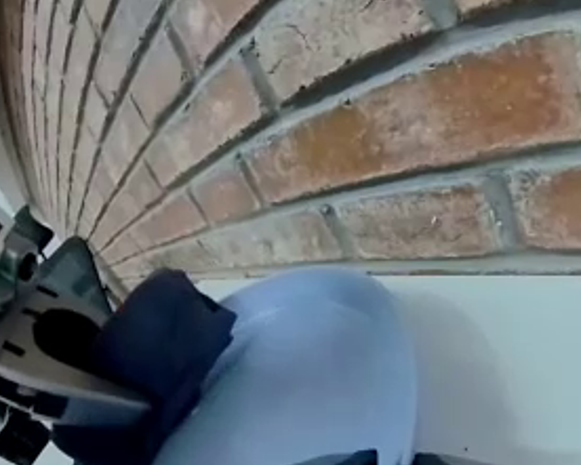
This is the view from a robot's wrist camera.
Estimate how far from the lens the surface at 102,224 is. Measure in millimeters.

803

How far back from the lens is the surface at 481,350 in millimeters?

133

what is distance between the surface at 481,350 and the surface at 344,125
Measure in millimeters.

148

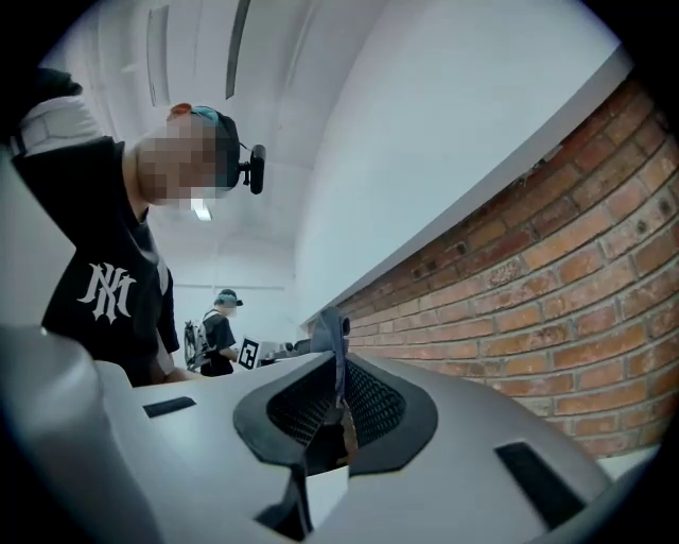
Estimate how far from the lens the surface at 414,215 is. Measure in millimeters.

423

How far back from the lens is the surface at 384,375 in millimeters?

71

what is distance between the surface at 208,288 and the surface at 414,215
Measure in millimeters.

3053

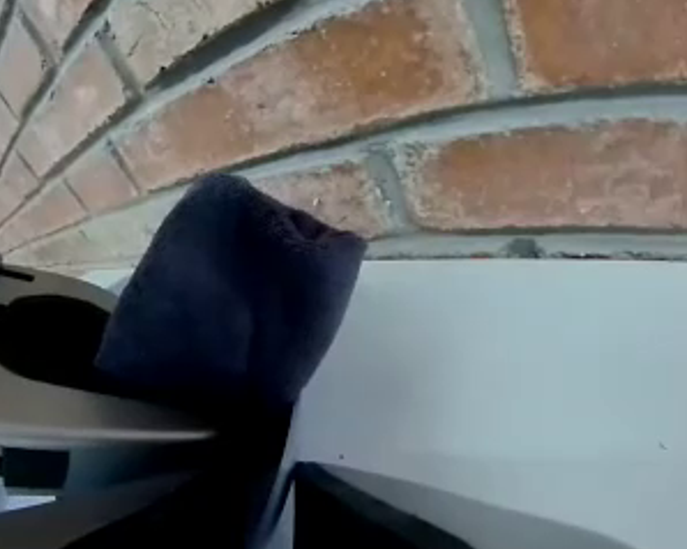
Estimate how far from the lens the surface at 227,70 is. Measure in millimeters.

146

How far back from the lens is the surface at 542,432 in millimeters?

114

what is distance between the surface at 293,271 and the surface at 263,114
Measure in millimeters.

99

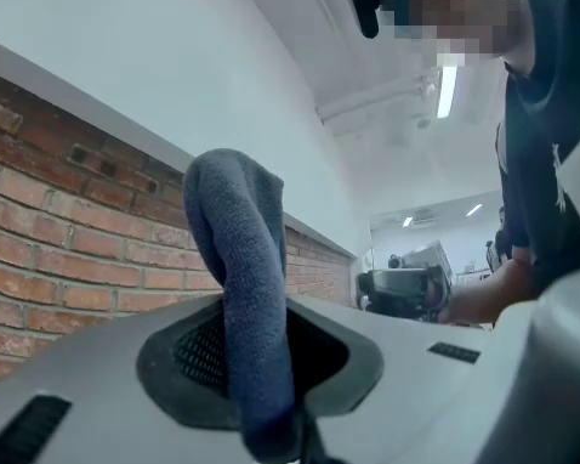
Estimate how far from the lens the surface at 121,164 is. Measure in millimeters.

302

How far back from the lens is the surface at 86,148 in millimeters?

221

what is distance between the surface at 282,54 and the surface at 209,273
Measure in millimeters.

1696

